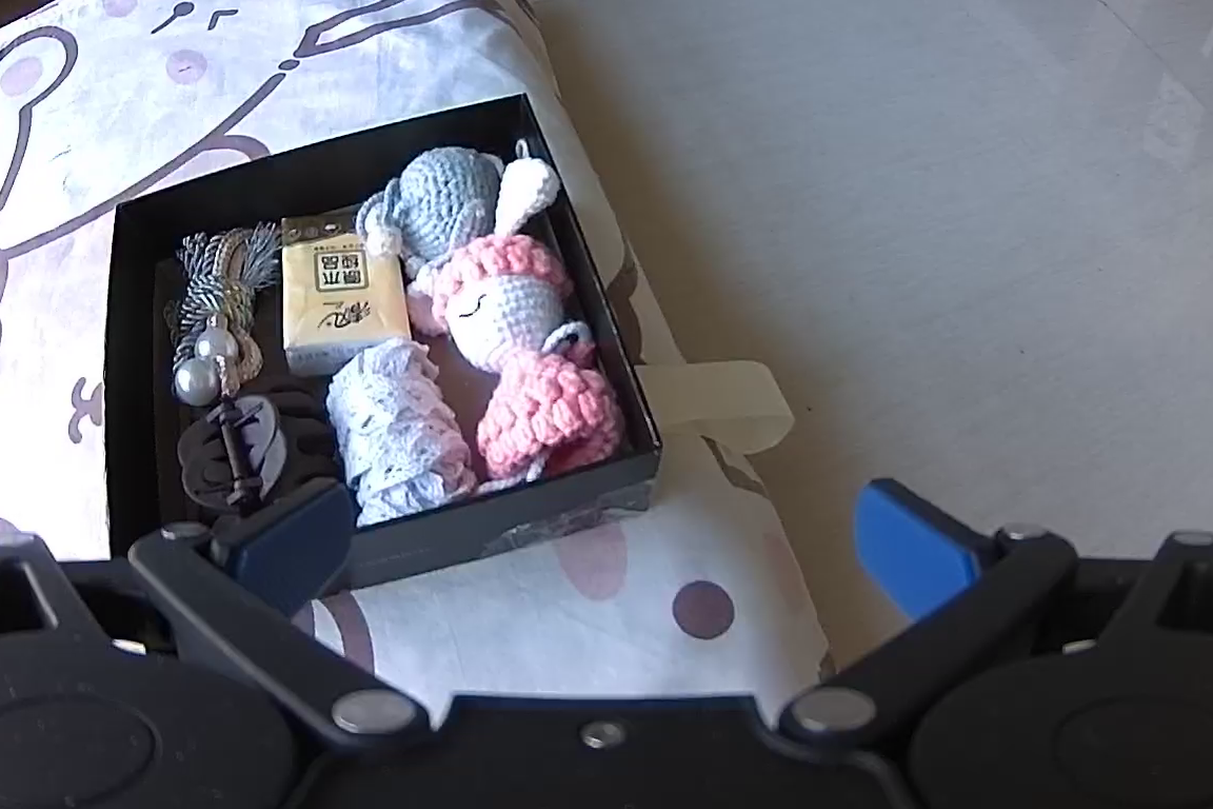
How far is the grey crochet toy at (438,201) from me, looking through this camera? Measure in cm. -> 31.8 centimeters from the camera.
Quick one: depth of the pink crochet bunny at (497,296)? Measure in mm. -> Estimated at 294 millimeters.
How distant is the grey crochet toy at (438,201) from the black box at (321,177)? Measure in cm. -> Around 6.4 centimeters.
